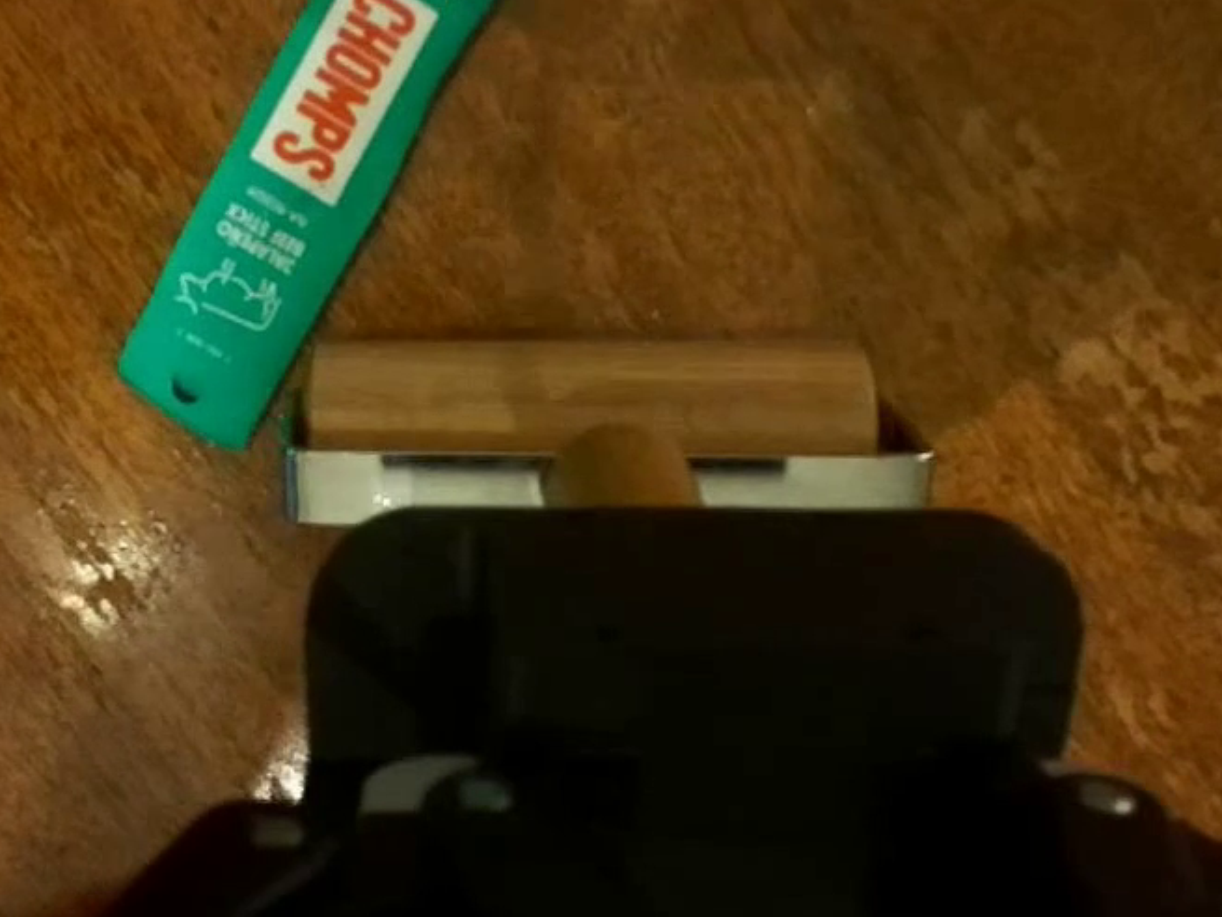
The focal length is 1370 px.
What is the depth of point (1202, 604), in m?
0.327
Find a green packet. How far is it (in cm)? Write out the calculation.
Position in the image: (267, 261)
Edges: (252, 106), (391, 185)
Span in the image = √((391 − 252)² + (185 − 106)²) = 160 px
True span ≈ 3.4 cm
Depth = focal length × true span / span in the image = 1370 × 3.4 / 160 = 29.1 cm
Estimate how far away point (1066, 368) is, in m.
0.318
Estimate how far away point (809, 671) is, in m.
0.139
